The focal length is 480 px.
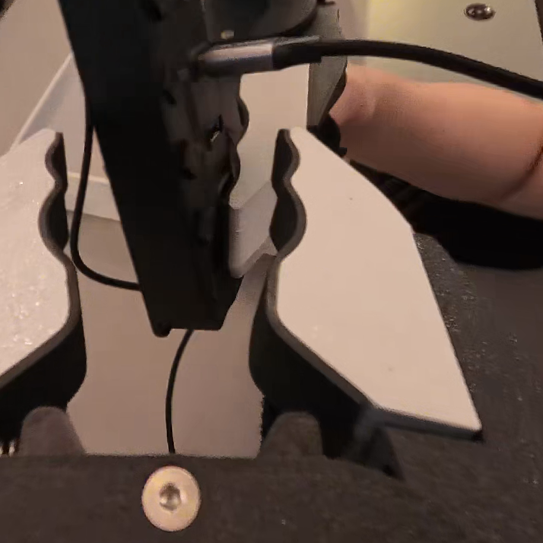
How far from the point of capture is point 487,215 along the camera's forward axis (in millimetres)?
489

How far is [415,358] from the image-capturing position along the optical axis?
7.8 cm

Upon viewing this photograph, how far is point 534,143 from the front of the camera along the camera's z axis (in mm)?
432

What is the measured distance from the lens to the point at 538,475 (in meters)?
0.070

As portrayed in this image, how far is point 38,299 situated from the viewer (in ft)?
0.239

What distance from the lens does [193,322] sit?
0.153 m

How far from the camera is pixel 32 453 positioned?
0.189 ft
